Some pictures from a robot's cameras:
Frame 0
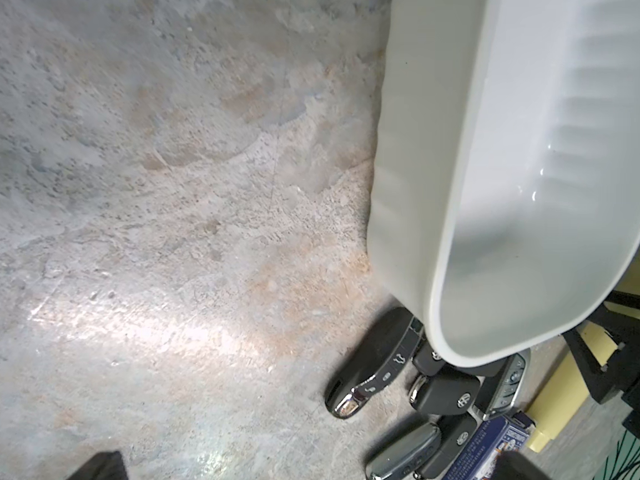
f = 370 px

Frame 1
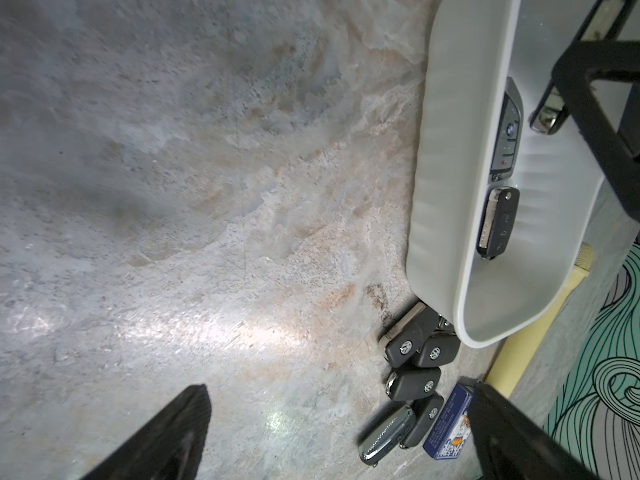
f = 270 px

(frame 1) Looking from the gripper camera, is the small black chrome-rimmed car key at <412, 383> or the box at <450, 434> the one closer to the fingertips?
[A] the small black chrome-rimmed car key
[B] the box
[A] the small black chrome-rimmed car key
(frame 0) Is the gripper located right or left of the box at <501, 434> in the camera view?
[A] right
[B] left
[B] left
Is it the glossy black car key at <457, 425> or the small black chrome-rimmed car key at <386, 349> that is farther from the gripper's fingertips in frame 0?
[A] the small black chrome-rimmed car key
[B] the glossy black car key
[B] the glossy black car key
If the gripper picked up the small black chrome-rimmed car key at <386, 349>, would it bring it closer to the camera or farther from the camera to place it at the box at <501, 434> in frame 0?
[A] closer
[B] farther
[B] farther
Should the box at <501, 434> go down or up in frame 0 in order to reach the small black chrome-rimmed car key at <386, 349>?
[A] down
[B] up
[B] up
